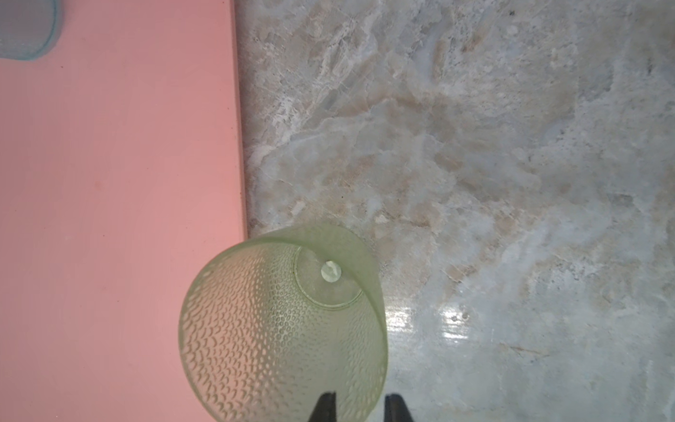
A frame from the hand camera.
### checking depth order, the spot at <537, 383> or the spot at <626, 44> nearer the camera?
The spot at <626, 44>

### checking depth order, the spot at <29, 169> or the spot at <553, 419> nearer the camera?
The spot at <553, 419>

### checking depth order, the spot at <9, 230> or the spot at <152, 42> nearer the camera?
The spot at <152, 42>

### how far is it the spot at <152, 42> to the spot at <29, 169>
0.120 meters

